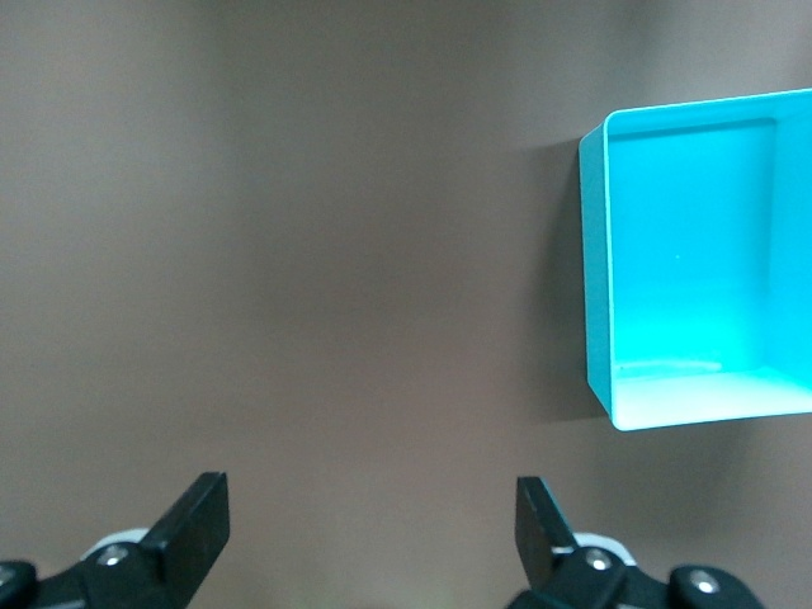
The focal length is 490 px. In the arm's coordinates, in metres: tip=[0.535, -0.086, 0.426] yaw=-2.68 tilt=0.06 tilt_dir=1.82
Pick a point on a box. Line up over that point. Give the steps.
Box: at (596, 273)
Where the gripper would land: (401, 293)
Offset right in the image ≈ 0.212 m
Offset up in the image ≈ 0.029 m
Image right, in the arm's axes = (cos(yaw), sin(yaw)) = (cos(-2.68), sin(-2.68)) = (-0.895, -0.445)
Image up, in the arm's axes = (-sin(yaw), cos(yaw)) = (0.445, -0.895)
Move = offset right × image right + offset up × image up = 0.212 × (-0.895, -0.445) + 0.029 × (0.445, -0.895) = (-0.177, -0.120) m
Target = tip + move = (0.535, -0.086) + (-0.177, -0.120) = (0.358, -0.206) m
Length of the move = √((-0.177)² + (-0.120)²) = 0.214 m
Lined up to begin with (within 0.02 m)? 0.214 ≥ 0.02, so no
